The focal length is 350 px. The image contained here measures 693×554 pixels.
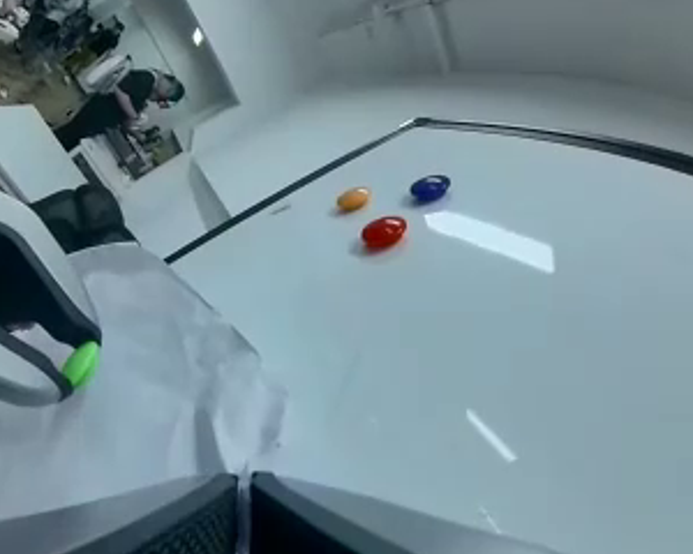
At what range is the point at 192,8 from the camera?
2547 mm

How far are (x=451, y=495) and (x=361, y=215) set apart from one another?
0.21 m

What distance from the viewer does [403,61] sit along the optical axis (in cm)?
243.6

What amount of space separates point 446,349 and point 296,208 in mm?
230

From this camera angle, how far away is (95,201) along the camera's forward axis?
119.1cm

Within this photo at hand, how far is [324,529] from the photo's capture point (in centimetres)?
7.0

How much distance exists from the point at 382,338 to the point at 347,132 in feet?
6.06

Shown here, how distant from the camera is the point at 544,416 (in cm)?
10.9

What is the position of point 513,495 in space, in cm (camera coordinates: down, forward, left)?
(6.2, 9.2, -5.3)

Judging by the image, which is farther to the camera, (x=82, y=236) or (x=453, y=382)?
(x=82, y=236)

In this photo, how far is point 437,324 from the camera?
157 mm

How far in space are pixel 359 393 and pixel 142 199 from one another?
3.38m

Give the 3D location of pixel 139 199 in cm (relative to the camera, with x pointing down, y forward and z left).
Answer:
(-77.1, 284.8, 188.5)

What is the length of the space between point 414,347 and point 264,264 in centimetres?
14.9

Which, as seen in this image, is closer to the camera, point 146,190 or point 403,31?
point 403,31

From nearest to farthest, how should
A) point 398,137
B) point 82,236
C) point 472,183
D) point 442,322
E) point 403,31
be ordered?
point 442,322, point 472,183, point 398,137, point 82,236, point 403,31

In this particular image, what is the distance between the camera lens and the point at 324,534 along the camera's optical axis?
0.07 meters

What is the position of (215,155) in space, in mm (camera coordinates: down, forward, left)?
(-1009, 2632, 1016)

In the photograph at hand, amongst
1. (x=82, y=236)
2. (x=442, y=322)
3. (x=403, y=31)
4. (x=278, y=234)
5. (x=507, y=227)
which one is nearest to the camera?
(x=442, y=322)

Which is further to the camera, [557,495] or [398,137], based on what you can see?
[398,137]

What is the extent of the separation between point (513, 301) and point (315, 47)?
3773 millimetres

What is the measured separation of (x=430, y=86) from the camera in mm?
2051

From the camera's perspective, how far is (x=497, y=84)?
172.3 cm
